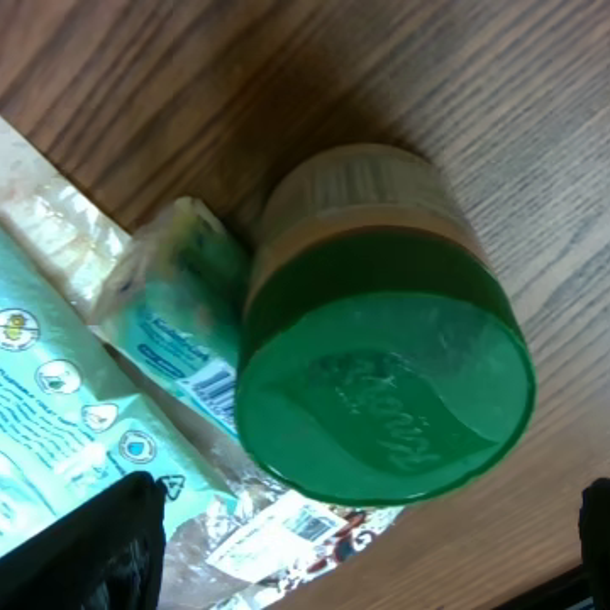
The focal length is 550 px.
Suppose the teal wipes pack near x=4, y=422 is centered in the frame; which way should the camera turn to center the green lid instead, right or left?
Right
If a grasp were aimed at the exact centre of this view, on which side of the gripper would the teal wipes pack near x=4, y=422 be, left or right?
Left
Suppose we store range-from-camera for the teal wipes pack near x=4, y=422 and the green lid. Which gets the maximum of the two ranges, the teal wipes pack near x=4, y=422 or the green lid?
The teal wipes pack
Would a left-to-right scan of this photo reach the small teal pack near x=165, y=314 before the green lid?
Yes
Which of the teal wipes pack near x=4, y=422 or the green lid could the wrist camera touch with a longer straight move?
The teal wipes pack
